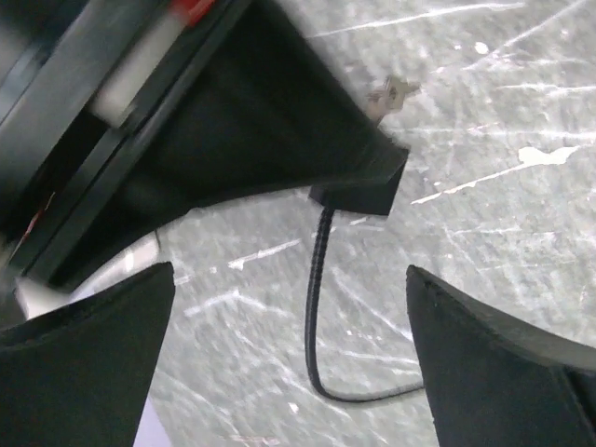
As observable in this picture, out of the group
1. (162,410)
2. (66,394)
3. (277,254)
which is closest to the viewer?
(66,394)

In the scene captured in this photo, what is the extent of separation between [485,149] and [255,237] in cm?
22.8

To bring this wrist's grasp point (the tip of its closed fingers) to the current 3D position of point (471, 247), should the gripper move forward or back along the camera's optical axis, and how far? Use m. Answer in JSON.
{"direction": "forward", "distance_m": 0.158}

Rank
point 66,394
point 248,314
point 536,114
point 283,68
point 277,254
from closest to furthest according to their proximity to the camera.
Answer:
point 66,394
point 283,68
point 536,114
point 277,254
point 248,314

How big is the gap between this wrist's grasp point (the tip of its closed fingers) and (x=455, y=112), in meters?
0.204

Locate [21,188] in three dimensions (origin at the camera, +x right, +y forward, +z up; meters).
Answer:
(-0.061, 0.089, 0.008)

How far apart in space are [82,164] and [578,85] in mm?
282

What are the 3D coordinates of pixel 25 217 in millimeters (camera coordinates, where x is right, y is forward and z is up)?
(-63, 93, 1)

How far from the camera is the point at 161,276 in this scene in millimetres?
140

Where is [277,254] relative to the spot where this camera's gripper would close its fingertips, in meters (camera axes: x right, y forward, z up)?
(-0.016, 0.253, -0.013)

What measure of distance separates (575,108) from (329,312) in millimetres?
259

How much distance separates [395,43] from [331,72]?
20.1cm

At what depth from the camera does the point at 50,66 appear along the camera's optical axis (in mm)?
84

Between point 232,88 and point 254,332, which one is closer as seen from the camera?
point 232,88

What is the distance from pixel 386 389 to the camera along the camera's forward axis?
1.268 feet

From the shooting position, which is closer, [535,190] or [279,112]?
[279,112]

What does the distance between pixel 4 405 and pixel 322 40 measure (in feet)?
1.025

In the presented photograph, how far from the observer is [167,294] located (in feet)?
0.483

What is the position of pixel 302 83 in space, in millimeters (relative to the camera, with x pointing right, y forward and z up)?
(1, 115, 40)

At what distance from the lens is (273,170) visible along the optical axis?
12.4 cm

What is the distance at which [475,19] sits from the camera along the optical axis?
10.33 inches

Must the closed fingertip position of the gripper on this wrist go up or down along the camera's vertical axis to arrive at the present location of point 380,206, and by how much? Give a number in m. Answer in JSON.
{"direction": "up", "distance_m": 0.025}

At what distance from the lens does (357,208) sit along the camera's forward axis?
0.514 feet

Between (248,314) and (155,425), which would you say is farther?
(155,425)

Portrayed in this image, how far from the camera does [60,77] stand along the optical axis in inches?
3.35

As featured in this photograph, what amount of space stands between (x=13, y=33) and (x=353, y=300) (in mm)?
329

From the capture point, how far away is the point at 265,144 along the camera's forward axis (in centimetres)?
11.8
